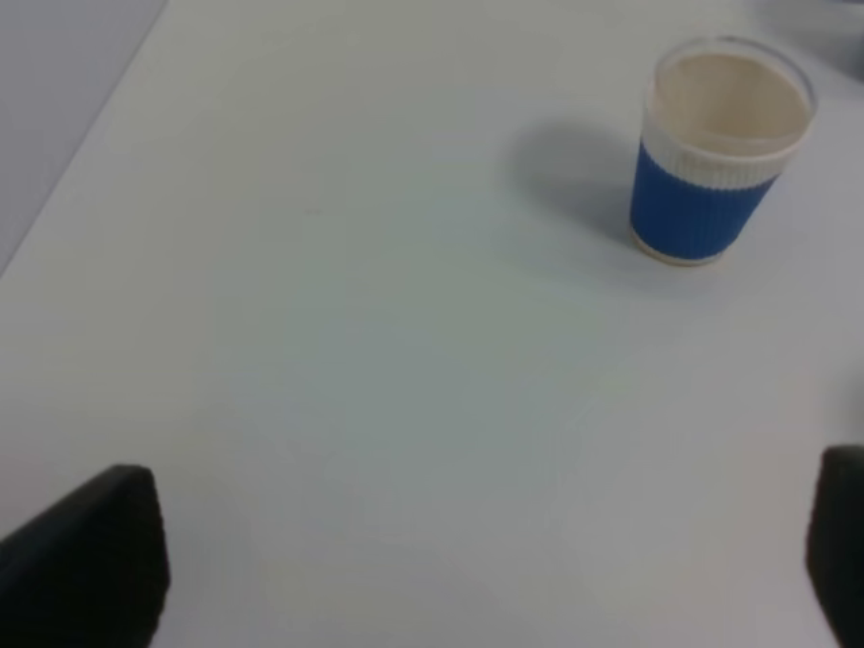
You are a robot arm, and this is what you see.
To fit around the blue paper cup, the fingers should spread 6.2 cm.
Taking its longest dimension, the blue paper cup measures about 10.7 cm.
